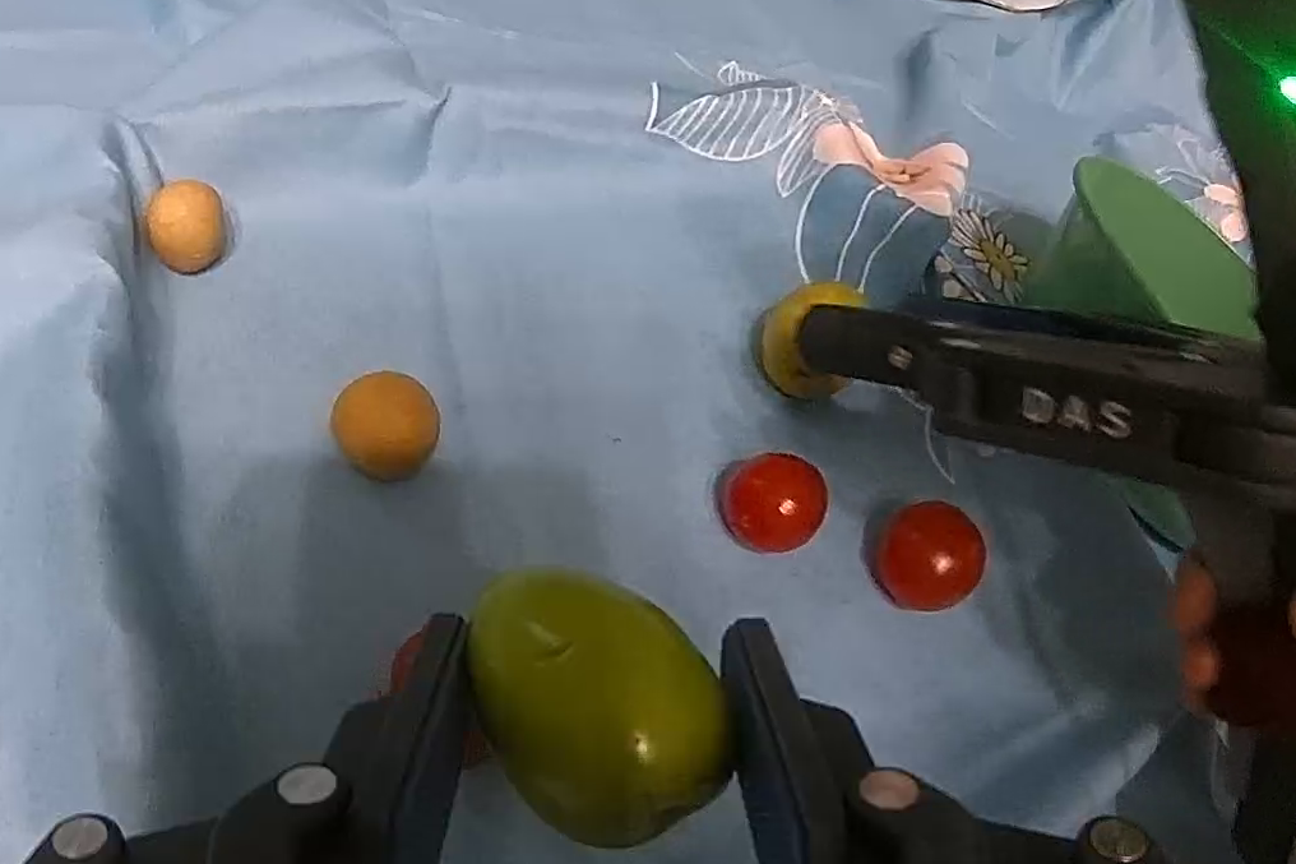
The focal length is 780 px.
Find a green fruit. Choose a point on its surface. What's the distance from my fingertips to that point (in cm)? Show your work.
Where the fingertips would meet: at (607, 646), depth: about 13.1 cm
Green fruit: at (602, 711), depth: about 9.4 cm
Forward = object depth - fingertip depth = 9.4 - 13.1 = -3.7 cm
Right of the fingertips: about -0.1 cm
Down from the fingertips: about -0.1 cm
Total distance = sqrt(forward^2 + right^2 + down^2) = sqrt((-3.7)^2 + (-0.1)^2 + (-0.1)^2) = 3.7 cm
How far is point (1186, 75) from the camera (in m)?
0.586
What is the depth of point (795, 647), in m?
0.193
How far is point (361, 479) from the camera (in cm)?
18.7
